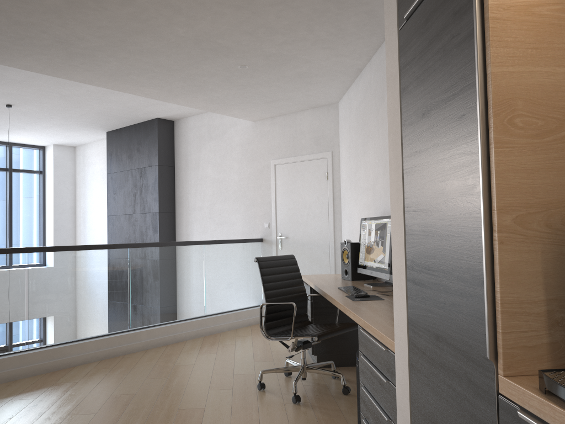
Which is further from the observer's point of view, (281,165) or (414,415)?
(281,165)

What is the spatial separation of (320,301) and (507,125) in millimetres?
3277

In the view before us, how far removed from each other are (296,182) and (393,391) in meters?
4.44

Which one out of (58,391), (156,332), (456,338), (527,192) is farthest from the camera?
(156,332)

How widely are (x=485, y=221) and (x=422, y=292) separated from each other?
49 cm

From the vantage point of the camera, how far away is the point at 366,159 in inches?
180

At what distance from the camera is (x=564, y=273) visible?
3.69 ft

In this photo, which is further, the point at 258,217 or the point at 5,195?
the point at 5,195

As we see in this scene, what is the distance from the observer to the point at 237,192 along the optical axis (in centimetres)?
691

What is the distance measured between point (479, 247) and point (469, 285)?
0.37 feet

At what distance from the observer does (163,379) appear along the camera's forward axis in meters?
4.00

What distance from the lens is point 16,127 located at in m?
8.10

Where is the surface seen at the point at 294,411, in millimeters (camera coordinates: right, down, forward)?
(82, 1314, 3224)

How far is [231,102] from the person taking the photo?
5.72 meters

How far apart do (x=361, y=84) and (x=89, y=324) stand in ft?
11.4

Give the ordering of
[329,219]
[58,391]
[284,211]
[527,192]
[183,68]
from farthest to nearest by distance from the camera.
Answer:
[284,211] → [329,219] → [183,68] → [58,391] → [527,192]

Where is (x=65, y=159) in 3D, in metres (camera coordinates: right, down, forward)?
(-4.34, -1.04, 9.80)

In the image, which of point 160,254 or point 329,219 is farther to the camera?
point 329,219

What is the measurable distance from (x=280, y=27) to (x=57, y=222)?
7604mm

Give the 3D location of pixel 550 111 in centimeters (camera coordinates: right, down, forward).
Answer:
(62, -23, 114)

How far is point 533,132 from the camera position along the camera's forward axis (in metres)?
1.13

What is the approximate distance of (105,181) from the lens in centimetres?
919

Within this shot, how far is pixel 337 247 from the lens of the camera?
5804 mm
